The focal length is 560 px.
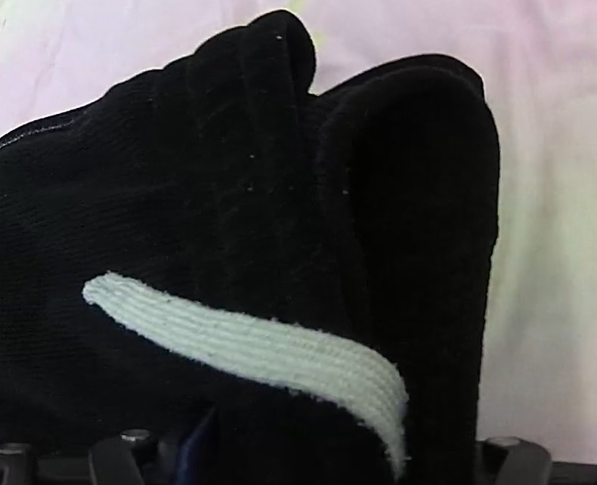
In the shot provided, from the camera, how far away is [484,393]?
0.589ft

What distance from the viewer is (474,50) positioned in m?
0.221

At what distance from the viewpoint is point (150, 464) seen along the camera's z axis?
0.094m

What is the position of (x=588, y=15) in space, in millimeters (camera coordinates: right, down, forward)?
(116, -94, 194)

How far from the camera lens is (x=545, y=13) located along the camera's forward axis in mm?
205

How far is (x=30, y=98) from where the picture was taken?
0.466 m

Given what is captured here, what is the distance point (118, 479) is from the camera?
80mm

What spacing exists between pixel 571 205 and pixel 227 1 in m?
0.245

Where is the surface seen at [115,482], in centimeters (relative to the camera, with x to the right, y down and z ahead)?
(-2.9, 3.7, 7.9)

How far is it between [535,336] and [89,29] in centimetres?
42.1

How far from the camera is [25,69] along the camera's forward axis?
1.626 ft

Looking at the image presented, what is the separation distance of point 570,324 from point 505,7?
0.137 m

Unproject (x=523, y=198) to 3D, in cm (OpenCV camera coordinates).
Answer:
(8.0, -1.7, 19.1)

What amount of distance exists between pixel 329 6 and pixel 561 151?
149 millimetres

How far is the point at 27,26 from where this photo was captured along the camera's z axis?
1.740 ft

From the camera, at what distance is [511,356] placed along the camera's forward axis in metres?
0.178

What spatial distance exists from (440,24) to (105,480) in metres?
0.226
